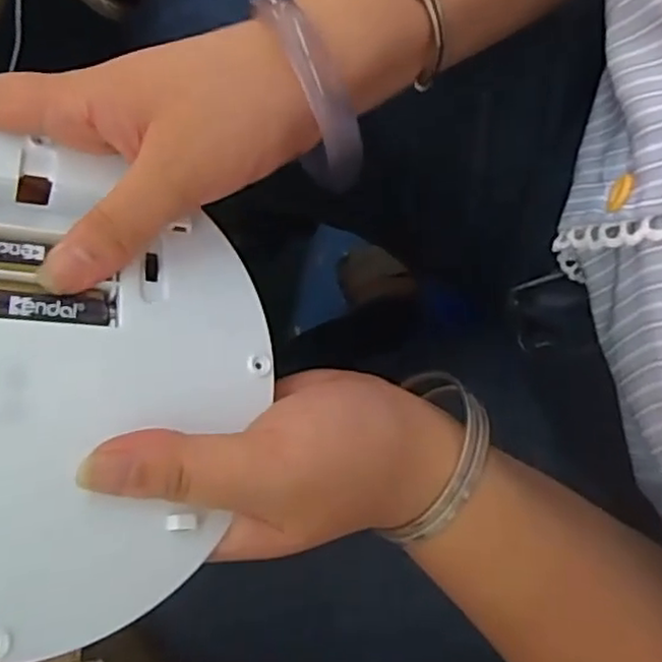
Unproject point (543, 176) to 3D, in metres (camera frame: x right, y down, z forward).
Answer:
(0.120, -0.090, 0.401)

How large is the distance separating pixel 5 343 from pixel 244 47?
113 millimetres

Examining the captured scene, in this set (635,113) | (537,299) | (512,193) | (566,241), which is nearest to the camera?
(635,113)

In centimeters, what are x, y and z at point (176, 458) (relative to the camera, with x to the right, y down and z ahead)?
(-4.2, 3.3, 18.7)

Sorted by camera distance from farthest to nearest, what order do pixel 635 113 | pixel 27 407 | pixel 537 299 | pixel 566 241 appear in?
pixel 537 299
pixel 566 241
pixel 635 113
pixel 27 407

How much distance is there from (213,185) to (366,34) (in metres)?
0.071

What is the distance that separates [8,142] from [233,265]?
0.083 m

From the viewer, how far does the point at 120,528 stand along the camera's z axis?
0.188 meters

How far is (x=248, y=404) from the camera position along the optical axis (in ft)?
0.711

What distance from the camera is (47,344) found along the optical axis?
19.4 centimetres

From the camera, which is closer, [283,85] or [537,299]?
[283,85]

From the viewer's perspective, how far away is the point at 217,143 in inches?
7.90

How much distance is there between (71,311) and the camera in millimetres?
203

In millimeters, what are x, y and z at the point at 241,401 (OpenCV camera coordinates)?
(-28, 21, 216)

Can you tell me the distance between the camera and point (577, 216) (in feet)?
0.792

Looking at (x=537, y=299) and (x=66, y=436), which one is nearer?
(x=66, y=436)

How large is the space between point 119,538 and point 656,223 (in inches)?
6.78

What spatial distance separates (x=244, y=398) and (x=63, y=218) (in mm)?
87

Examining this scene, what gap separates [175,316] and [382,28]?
11.5cm

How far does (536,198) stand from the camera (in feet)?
1.329

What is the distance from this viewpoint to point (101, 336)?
8.00 inches

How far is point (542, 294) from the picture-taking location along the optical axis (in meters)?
0.357

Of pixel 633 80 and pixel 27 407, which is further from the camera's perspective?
pixel 633 80
